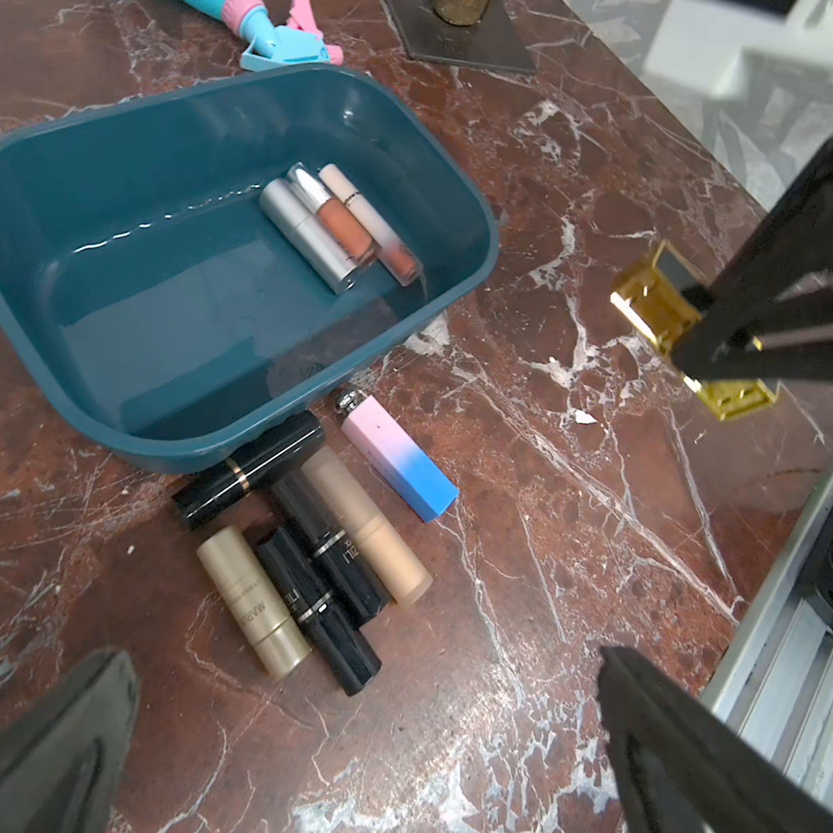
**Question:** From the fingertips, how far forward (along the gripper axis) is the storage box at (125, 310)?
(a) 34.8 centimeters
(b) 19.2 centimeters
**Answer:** (b)

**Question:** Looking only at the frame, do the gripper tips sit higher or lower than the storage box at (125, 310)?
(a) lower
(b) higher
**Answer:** (a)

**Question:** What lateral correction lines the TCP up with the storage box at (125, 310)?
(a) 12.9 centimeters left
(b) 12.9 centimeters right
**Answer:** (a)

